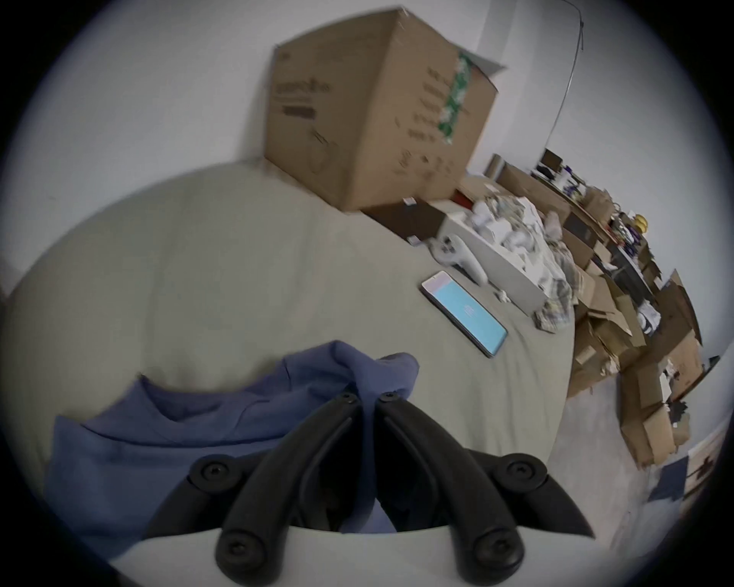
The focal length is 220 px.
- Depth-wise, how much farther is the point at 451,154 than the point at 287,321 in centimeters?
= 30.3
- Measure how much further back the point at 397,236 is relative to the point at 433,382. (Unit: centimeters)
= 21.0
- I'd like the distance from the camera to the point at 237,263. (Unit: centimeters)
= 29.4
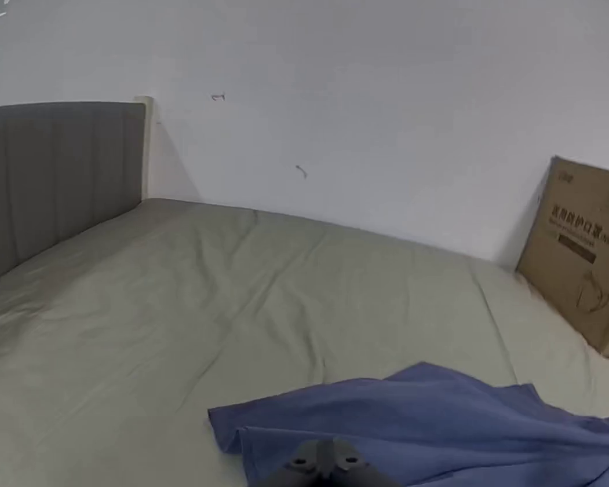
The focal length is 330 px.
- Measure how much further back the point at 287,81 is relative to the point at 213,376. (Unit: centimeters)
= 67.7
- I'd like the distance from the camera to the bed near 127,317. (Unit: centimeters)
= 47.4
